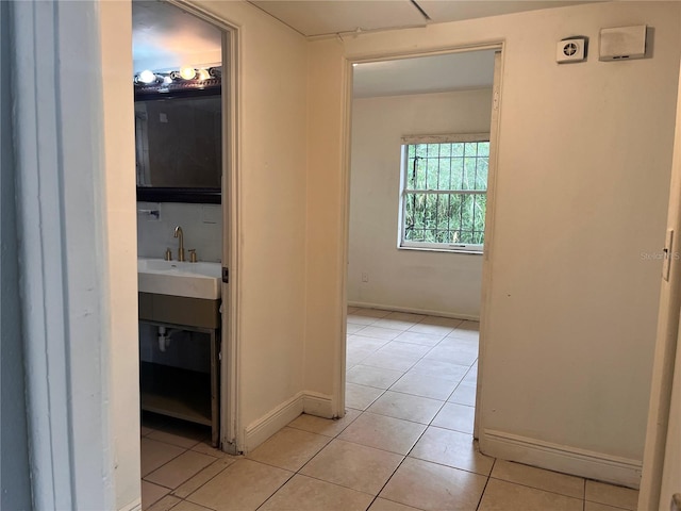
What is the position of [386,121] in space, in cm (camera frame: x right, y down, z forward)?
(52, -151, 555)

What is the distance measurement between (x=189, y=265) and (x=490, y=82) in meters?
3.44

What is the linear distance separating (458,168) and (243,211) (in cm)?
361

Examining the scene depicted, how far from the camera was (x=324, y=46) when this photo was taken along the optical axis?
2730mm

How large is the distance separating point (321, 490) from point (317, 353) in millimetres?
871

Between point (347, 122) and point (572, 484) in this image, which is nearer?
point (572, 484)

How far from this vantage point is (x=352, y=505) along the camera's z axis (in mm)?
2090

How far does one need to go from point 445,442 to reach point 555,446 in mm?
556

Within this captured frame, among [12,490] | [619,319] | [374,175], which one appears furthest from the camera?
[374,175]

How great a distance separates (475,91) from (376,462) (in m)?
3.95

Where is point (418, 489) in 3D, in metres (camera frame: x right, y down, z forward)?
(0.35, 1.06, 2.22)

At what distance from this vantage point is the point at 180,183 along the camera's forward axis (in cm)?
315

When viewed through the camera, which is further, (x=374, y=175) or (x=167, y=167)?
(x=374, y=175)

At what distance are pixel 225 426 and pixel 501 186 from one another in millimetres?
1821

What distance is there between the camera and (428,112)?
5328mm

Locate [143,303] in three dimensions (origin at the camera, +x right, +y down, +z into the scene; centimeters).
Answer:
(-108, 26, 269)

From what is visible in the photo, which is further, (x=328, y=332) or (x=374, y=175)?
(x=374, y=175)

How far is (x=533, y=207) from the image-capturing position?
236 cm

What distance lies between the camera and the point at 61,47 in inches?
20.7

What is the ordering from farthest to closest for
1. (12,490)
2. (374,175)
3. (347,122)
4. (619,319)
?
(374,175), (347,122), (619,319), (12,490)

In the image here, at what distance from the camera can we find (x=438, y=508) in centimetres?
209

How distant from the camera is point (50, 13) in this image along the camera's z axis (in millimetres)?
516

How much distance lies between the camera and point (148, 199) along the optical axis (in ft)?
10.6
